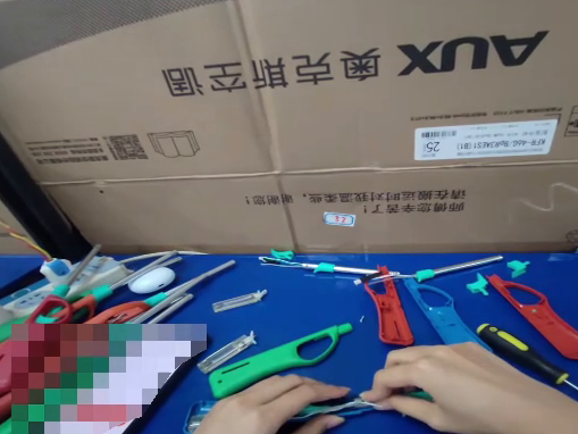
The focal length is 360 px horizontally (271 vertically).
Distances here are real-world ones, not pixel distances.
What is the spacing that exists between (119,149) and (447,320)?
1.589 ft

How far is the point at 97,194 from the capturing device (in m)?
0.570

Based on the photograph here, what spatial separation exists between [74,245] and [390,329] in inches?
21.16

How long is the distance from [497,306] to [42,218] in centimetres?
64.4

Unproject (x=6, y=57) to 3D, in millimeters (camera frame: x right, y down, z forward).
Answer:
(-311, -235, 470)

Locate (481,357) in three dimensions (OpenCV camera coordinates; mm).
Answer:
(138, 132, 236)

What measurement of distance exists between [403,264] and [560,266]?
1.423 feet

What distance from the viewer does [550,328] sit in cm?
32.7

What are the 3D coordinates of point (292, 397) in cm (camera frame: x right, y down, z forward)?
(0.5, 17.2, 25.3)

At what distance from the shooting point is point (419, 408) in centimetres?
23.9

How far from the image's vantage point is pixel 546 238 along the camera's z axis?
1.489 ft

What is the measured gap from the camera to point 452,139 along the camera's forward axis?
0.392m

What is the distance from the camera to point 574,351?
29.9 centimetres

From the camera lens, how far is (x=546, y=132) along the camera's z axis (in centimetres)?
36.5

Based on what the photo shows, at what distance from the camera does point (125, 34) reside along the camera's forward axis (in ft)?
1.359

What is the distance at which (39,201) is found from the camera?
581mm

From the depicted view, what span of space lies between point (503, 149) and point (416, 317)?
10.41 inches

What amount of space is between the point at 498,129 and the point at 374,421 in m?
0.385
